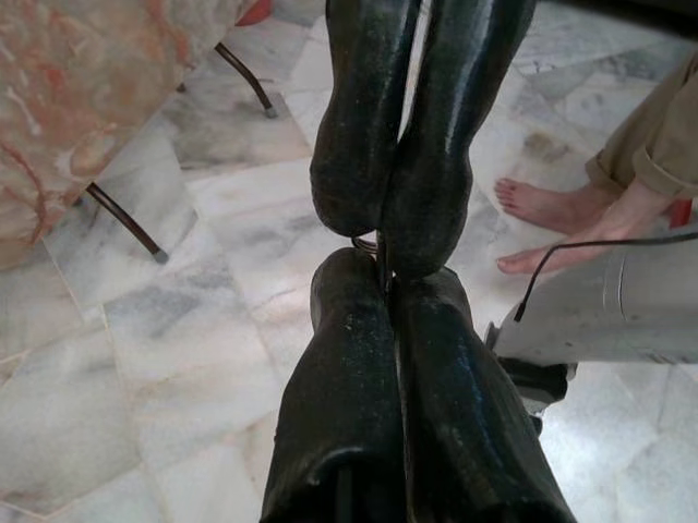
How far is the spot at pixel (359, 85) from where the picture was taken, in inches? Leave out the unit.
2.7
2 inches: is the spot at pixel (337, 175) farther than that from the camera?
yes
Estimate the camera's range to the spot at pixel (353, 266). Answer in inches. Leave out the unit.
3.7
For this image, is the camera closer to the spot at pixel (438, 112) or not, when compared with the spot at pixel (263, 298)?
yes
